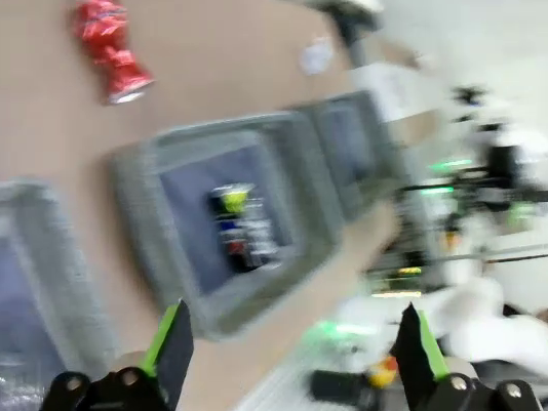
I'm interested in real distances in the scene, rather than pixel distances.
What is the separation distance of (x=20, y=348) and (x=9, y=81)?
0.831 feet

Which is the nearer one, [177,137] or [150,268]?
[150,268]

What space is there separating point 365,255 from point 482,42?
2.744 metres

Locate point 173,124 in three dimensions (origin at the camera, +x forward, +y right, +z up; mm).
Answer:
(450, -125, 102)

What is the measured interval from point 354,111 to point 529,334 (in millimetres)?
632

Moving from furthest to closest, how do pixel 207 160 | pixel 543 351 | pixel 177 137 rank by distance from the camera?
1. pixel 543 351
2. pixel 207 160
3. pixel 177 137

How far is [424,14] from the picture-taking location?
2739 mm

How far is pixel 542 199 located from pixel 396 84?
5.202 ft

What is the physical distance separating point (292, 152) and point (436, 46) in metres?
2.918

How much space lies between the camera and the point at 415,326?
12.0 centimetres

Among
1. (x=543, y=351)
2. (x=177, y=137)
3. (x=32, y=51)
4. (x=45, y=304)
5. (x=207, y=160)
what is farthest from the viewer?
(x=543, y=351)

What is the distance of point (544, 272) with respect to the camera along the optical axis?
263.5cm

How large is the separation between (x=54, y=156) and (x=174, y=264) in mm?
164

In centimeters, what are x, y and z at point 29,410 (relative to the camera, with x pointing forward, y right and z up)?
(24.6, -22.1, -18.1)

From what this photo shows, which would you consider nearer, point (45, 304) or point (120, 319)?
point (45, 304)

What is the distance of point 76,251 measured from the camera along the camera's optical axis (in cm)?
25.9

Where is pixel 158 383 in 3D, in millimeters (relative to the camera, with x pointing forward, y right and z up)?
(97, -34, -52)

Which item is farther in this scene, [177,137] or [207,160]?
[207,160]

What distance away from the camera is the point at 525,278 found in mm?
2752

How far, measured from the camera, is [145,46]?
16.95 inches

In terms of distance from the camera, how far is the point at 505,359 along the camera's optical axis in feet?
2.086

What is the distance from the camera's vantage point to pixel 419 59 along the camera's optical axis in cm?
253.0

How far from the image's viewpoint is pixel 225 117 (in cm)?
52.7
